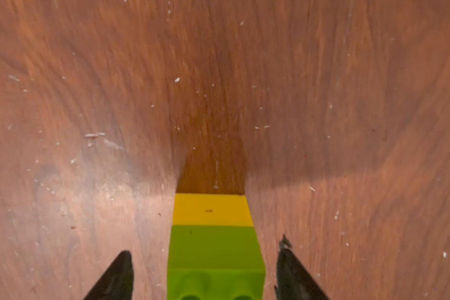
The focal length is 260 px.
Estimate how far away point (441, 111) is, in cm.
10.7
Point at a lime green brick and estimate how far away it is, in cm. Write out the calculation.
Location: (216, 261)
Opposite edges: (167, 288), (262, 290)
Size in the image = sqrt((262 - 167)**2 + (290 - 288)**2) = 95 px
Real size ~ 2.9 cm
Distance from the camera = focal length * real size / size in the image = 260 * 2.9 / 95 = 7.9 cm
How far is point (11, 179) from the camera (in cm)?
11.0
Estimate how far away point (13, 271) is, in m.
0.12
